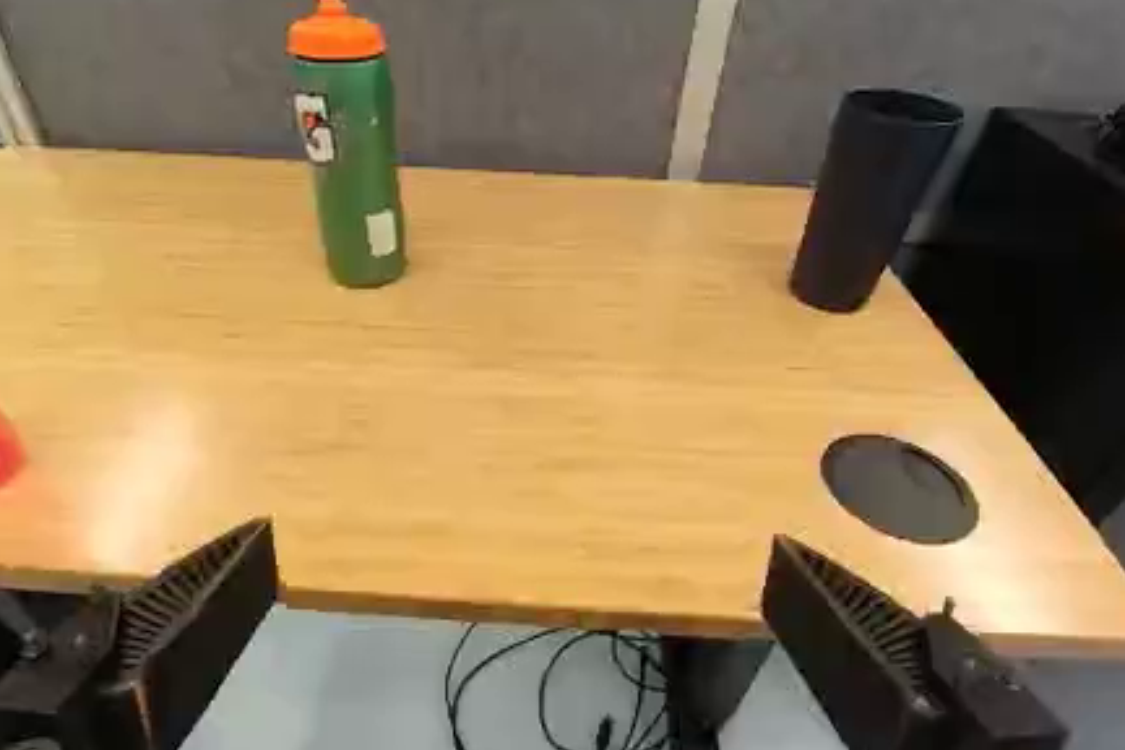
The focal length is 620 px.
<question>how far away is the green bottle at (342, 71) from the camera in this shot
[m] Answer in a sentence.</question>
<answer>The camera is separated from the green bottle at (342, 71) by 0.458 metres.</answer>
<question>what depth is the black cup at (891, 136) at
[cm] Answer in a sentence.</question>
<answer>The distance from the camera to the black cup at (891, 136) is 46.7 centimetres.</answer>
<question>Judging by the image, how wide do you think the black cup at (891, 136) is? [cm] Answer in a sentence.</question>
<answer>The estimated width of the black cup at (891, 136) is 7.9 centimetres.</answer>
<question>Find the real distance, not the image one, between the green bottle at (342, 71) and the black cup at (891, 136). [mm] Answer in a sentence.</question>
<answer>Taking depth into account, the green bottle at (342, 71) and the black cup at (891, 136) are 414 millimetres apart.</answer>
